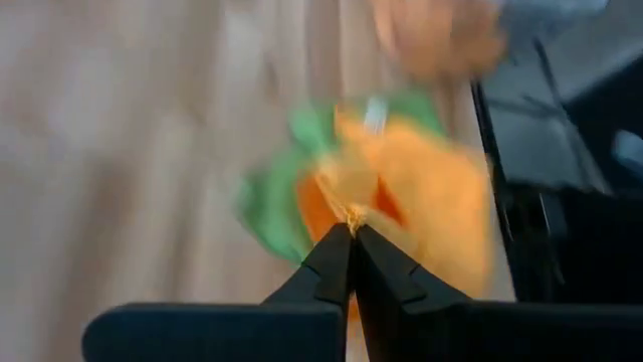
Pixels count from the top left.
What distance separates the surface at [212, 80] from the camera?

The camera is 30.7 cm from the surface at [212, 80].

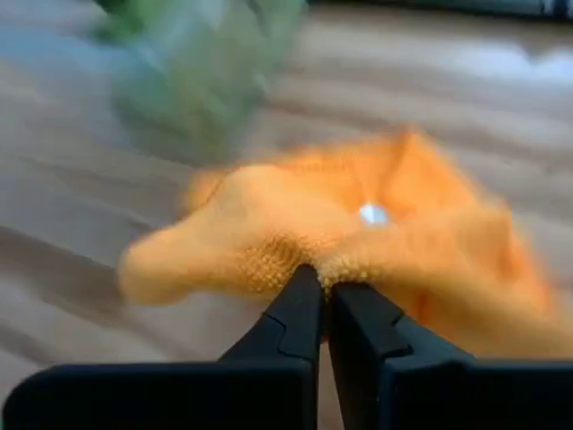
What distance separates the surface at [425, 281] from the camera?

The camera is 10.9 cm from the surface at [425, 281].

